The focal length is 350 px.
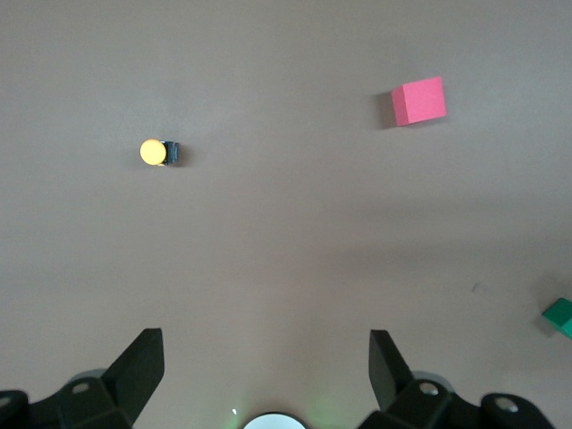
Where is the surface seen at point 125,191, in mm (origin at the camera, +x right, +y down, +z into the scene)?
(-285, -41, 623)

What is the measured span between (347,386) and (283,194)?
398 mm

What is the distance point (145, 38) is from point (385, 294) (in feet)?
2.003

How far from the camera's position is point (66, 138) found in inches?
23.93

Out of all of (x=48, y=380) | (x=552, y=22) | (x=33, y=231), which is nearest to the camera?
(x=552, y=22)

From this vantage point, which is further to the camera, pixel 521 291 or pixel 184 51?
pixel 521 291

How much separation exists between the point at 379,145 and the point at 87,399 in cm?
57.6

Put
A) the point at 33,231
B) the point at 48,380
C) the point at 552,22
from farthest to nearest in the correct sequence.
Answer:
the point at 48,380 → the point at 33,231 → the point at 552,22

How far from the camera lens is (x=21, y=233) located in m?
0.637

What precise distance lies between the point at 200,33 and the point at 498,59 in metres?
0.495

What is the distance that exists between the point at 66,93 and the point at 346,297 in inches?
23.90

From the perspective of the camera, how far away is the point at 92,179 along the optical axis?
0.619 metres

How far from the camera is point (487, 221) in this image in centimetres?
62.4

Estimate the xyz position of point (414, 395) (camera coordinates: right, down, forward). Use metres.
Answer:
(0.038, 0.053, 0.101)

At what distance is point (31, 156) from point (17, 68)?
0.145 m

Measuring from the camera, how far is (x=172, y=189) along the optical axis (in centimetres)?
62.1

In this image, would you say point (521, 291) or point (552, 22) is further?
point (521, 291)

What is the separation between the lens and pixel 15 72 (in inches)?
23.26

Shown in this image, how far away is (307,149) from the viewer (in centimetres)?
60.7

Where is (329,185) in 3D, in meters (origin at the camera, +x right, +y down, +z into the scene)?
(0.077, -0.052, 0.617)

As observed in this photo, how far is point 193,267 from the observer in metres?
0.645

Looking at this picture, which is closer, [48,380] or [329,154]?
[329,154]

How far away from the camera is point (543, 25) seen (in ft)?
1.866
